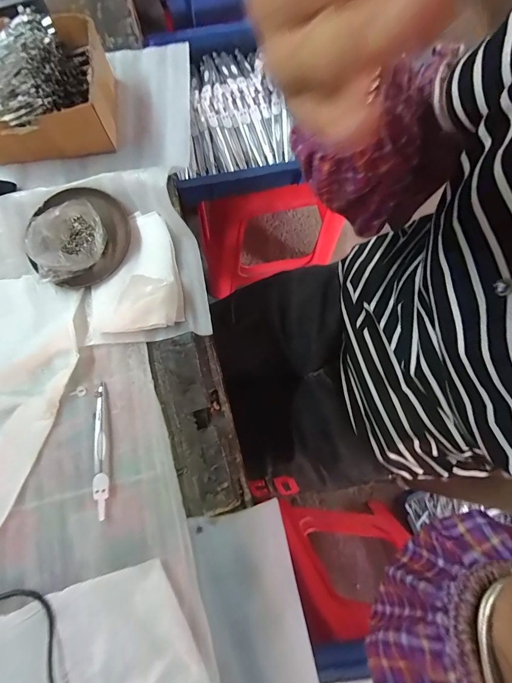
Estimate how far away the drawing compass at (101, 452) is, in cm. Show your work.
Opposite edges: (101, 383), (101, 521)
Real size ≈ 14.2 cm
Size in the image = 521 − 383 = 138 px
Focal length ≈ 320 px
Depth = focal length × real size ÷ size in the image = 320 × 14.2 ÷ 138 = 32.9 cm
